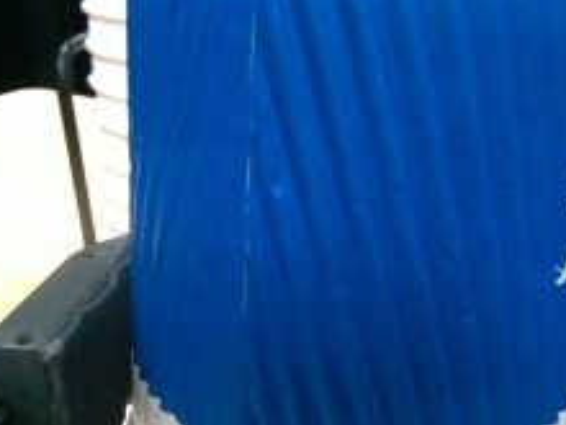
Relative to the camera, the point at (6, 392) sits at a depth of 6.6 centimetres.
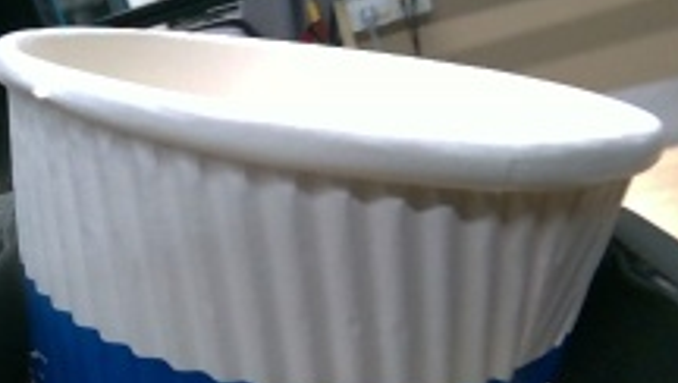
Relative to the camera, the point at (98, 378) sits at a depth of 6.4 centimetres.
